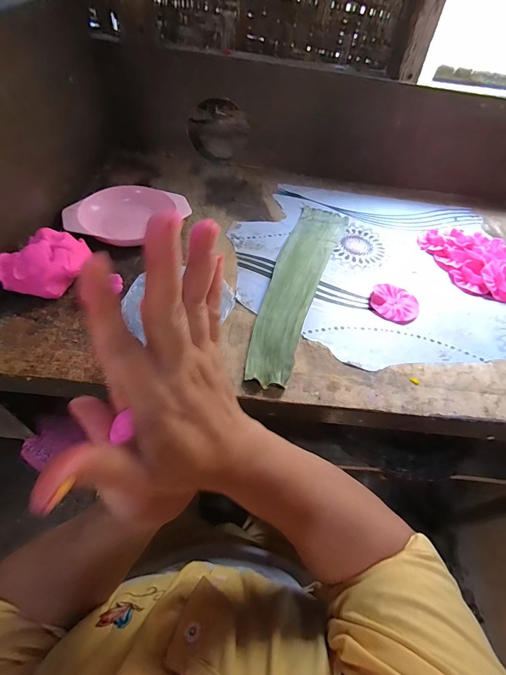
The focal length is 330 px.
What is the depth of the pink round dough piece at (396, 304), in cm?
48.4
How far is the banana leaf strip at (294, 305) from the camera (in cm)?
49.7
